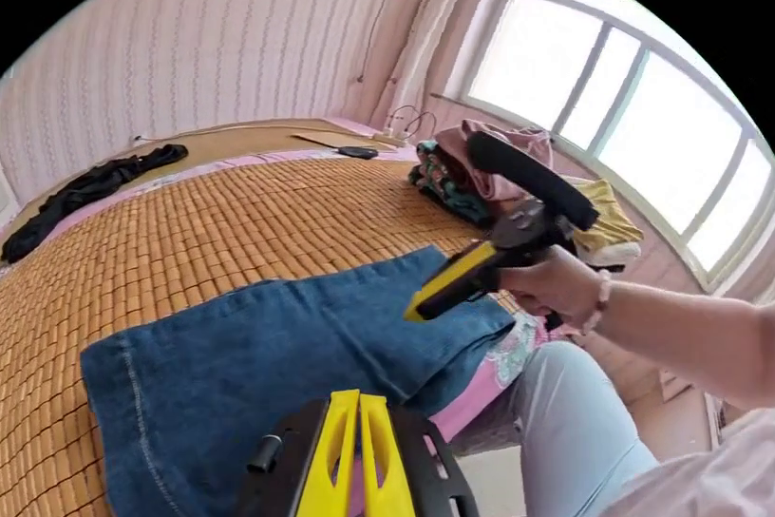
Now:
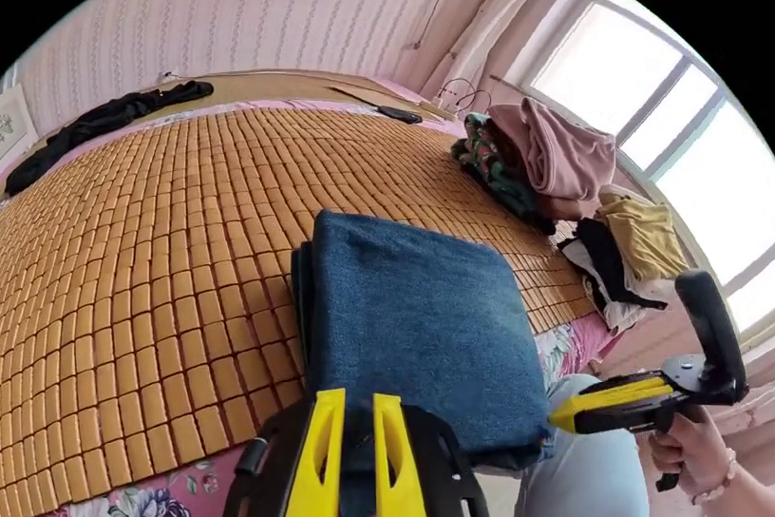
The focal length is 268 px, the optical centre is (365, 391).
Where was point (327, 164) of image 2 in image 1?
[310, 212]
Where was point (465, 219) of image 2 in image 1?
[431, 237]
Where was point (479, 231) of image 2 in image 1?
[444, 245]
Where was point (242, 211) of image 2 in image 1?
[253, 260]
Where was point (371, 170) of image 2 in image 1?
[347, 211]
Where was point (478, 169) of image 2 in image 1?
[434, 190]
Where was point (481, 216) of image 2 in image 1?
[443, 232]
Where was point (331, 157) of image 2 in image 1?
[312, 204]
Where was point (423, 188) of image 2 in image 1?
[391, 218]
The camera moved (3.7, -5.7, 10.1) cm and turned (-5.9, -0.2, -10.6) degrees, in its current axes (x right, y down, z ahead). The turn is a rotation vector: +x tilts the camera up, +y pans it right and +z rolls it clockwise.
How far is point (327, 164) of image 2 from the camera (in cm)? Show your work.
Same point in image 1: (310, 212)
Lens distortion: too large to triangulate
Depth: about 49.4 cm
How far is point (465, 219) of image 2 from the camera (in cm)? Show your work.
Same point in image 1: (431, 237)
Lens distortion: too large to triangulate
Depth: about 55.2 cm
